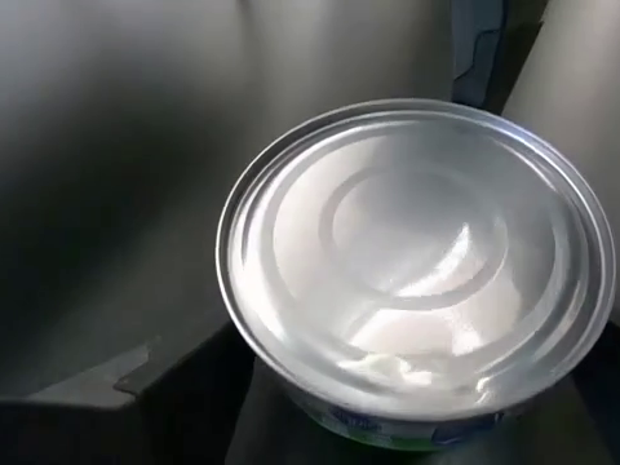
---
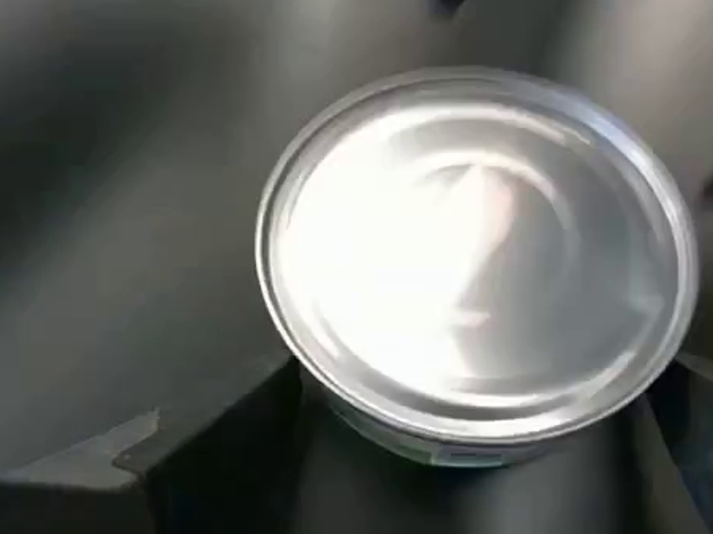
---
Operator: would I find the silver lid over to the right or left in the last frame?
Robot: right
